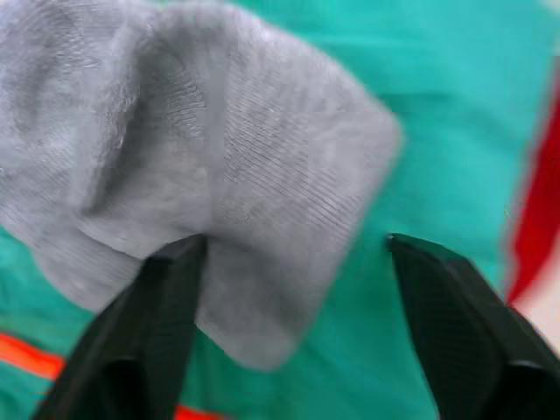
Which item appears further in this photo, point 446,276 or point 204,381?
point 204,381

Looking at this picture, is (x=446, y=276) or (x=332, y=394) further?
(x=332, y=394)

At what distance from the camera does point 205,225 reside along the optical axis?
0.307 feet

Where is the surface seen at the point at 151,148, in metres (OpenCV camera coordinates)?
(-0.035, -0.016, 0.093)

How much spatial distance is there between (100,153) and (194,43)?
0.038 meters

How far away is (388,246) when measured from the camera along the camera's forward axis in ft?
0.320

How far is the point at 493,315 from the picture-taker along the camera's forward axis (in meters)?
0.064

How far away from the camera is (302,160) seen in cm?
8.3

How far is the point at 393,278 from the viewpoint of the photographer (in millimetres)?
100

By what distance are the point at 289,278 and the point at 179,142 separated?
0.153 feet

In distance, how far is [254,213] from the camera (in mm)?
87

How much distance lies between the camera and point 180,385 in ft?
0.261

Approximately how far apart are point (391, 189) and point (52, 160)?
0.309ft

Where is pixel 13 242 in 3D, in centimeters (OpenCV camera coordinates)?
(-8.1, 1.1, 10.3)

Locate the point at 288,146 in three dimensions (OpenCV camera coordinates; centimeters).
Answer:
(0.2, -1.5, 8.2)

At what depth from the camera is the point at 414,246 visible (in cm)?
8.5

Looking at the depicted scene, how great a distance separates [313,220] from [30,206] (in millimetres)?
81

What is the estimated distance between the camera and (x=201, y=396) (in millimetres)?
107

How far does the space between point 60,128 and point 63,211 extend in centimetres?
2.3

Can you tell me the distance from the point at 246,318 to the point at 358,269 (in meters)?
0.035
